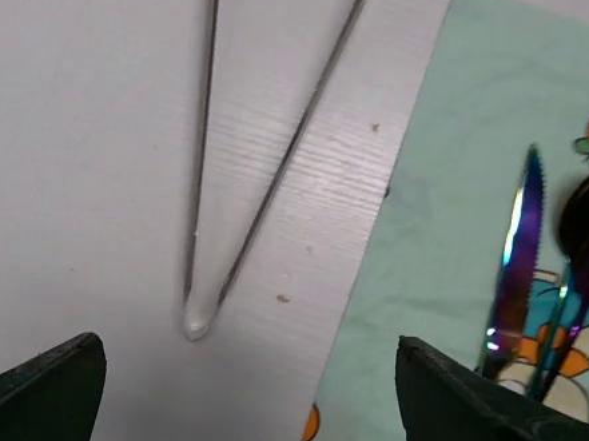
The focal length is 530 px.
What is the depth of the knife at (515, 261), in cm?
28.8
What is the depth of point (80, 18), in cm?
27.8
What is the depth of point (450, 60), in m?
0.278
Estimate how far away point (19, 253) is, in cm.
28.6
